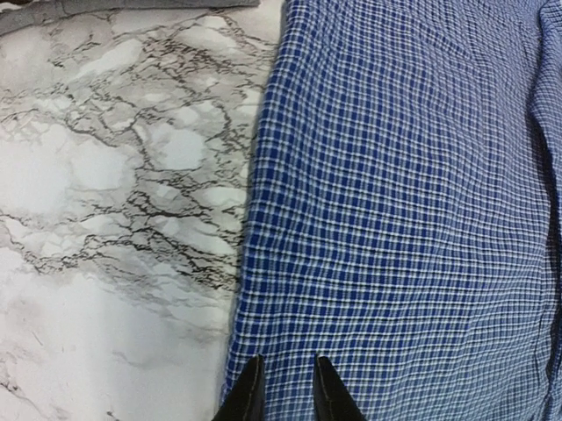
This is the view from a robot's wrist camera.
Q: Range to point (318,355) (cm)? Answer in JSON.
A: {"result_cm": 13.5}
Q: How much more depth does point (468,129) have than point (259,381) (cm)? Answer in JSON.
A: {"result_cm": 9.0}
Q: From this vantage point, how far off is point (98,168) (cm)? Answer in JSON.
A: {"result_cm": 12.6}
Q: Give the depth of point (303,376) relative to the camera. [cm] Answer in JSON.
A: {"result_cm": 13.0}
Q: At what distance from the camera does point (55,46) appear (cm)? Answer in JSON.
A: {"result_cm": 12.2}
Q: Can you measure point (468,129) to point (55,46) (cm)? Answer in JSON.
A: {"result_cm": 27.4}
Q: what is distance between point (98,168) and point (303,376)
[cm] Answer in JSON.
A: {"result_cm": 14.4}
